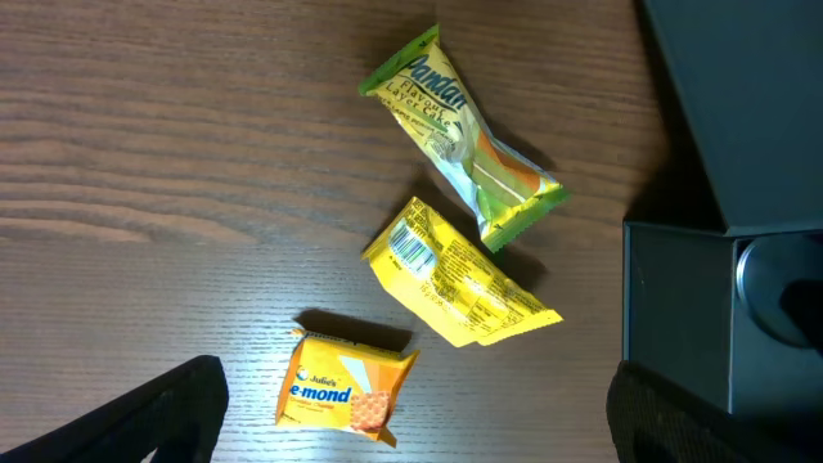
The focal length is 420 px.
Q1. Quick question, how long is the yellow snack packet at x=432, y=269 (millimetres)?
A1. 96

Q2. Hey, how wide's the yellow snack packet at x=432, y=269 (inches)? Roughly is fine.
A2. 2

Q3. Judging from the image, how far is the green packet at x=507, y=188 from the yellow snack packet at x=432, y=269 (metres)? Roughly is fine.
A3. 0.06

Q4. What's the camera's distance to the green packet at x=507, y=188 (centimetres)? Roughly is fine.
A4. 22

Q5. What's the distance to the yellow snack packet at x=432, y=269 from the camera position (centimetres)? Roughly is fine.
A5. 22

